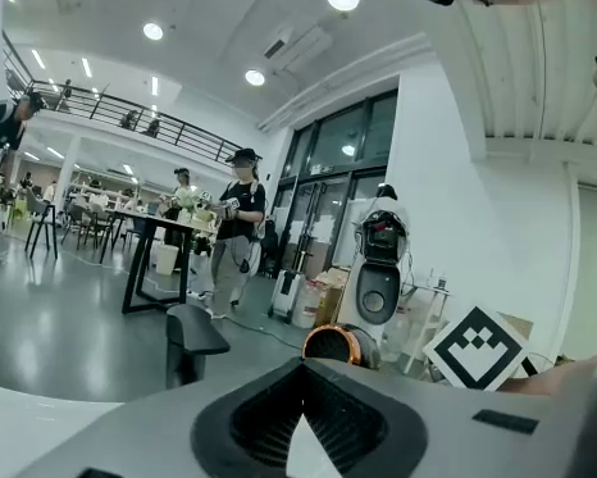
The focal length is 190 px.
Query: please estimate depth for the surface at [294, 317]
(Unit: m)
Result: It's 1.96 meters away.
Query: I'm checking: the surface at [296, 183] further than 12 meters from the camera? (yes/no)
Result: No.
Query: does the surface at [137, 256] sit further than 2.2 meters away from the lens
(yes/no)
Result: No.
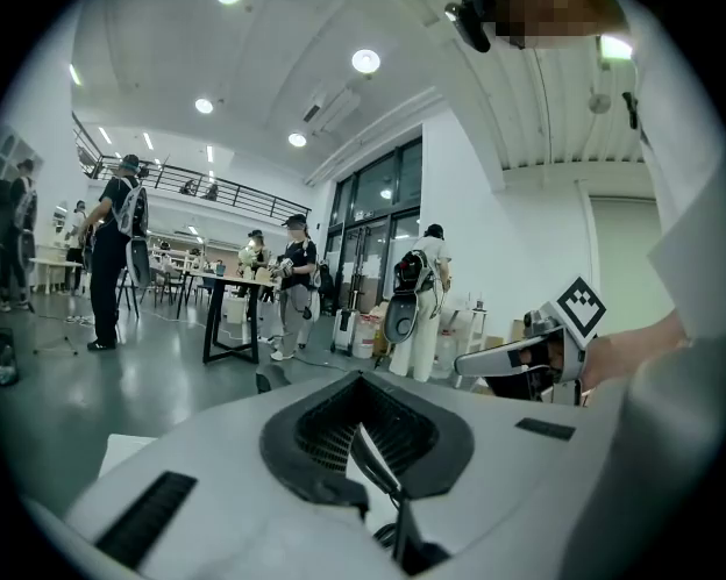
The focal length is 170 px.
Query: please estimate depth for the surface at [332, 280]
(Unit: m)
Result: It's 4.59 meters away.
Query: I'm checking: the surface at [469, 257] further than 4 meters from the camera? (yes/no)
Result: No.
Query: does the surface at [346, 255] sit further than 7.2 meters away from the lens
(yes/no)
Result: No.
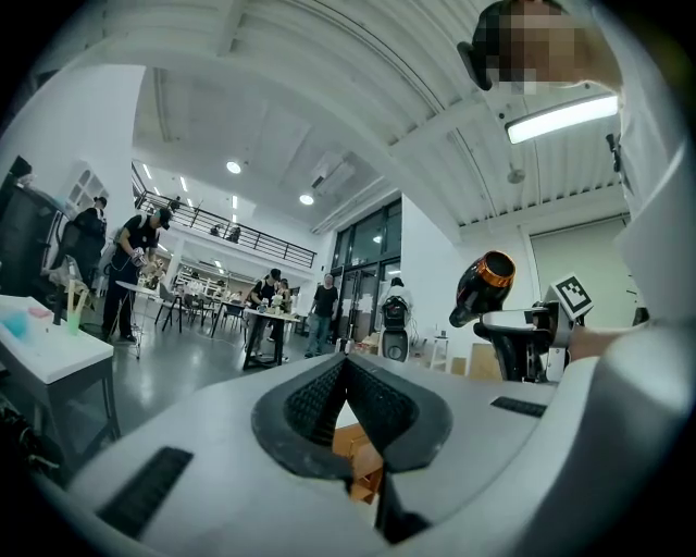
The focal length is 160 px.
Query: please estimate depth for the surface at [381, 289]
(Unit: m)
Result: It's 4.23 meters away.
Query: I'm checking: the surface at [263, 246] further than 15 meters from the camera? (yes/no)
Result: No.
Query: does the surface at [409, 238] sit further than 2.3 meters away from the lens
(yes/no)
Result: Yes.
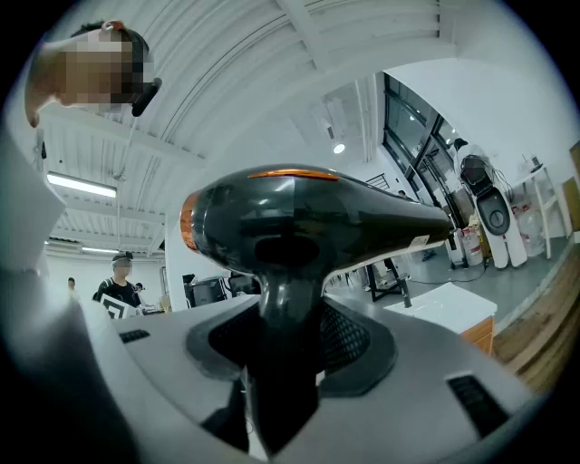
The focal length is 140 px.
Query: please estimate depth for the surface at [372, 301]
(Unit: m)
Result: It's 1.72 meters away.
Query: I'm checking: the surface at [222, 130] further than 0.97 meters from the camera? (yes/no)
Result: Yes.
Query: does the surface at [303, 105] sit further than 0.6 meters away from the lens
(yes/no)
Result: Yes.
